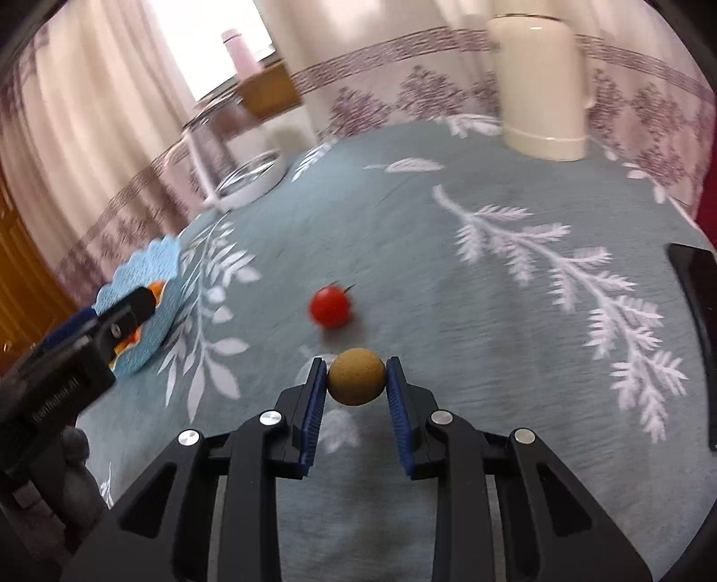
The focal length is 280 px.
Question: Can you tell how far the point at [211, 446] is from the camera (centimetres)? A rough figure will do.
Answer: Roughly 7 cm.

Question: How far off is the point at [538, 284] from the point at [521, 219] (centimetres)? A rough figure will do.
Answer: 7 cm

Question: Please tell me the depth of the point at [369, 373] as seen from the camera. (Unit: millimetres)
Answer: About 113 mm.

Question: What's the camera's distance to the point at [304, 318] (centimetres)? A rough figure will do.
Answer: About 20 cm from the camera.

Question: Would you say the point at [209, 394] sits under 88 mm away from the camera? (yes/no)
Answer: no

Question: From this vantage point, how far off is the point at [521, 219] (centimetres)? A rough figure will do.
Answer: The depth is 19 cm.

